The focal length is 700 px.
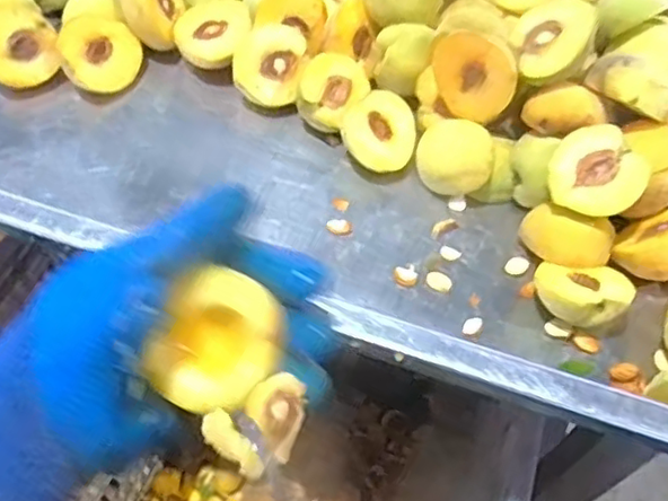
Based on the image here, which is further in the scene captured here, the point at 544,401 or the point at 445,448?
the point at 445,448

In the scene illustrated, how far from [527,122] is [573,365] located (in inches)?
6.82

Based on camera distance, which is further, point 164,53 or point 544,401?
point 164,53

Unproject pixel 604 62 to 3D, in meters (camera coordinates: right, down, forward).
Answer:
(0.185, -0.128, 0.486)

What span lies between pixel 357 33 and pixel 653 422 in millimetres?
355

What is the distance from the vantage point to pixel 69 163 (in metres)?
0.517

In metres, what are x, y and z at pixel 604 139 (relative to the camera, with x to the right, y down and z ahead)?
(0.176, -0.072, 0.462)

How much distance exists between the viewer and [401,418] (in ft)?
2.582

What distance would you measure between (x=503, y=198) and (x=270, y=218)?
6.60 inches

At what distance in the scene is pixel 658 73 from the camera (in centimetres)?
47.3

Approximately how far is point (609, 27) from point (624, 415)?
0.973 feet

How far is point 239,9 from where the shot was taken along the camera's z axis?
57.2 centimetres

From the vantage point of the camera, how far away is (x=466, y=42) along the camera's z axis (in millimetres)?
480

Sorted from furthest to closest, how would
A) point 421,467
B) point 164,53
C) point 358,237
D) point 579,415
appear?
point 421,467
point 164,53
point 358,237
point 579,415

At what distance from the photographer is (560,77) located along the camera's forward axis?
47.9cm

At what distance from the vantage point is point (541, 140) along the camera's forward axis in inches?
19.65

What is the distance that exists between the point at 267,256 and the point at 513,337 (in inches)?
8.71

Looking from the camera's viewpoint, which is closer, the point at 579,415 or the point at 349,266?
the point at 579,415

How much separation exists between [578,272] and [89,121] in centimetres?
37.4

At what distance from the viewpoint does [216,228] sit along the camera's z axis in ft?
0.925

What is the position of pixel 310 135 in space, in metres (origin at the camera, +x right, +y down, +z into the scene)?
(-0.018, -0.088, 0.544)

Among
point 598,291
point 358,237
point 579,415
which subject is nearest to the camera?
point 579,415

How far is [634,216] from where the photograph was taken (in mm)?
491
